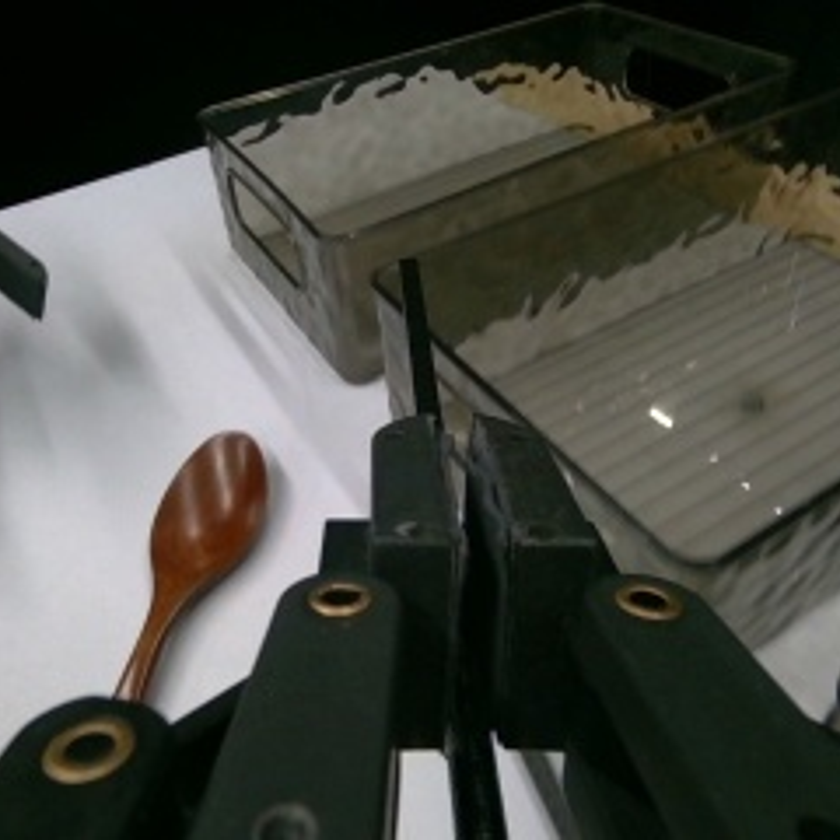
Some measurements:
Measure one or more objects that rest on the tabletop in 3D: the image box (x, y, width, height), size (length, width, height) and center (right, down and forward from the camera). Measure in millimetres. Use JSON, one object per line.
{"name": "brown wooden spoon", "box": [116, 430, 154, 274], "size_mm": [99, 36, 22], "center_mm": [-82, 50, 264]}

